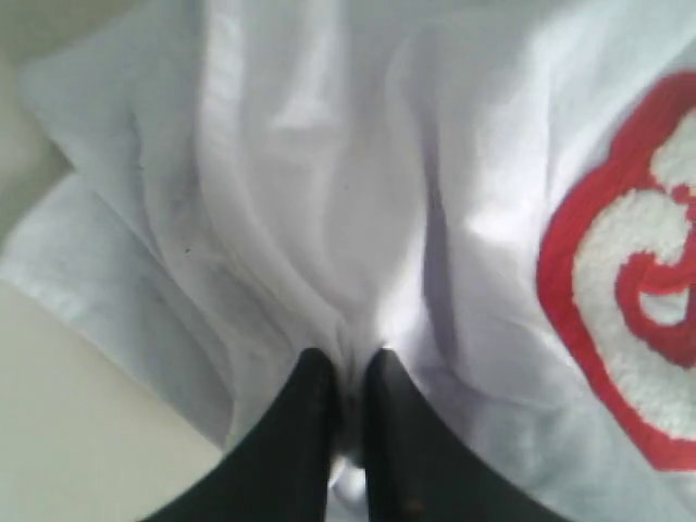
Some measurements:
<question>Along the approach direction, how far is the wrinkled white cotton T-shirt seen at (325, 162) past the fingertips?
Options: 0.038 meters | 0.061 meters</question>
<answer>0.038 meters</answer>
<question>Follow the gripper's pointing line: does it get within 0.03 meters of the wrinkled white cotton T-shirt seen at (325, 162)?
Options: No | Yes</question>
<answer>No</answer>
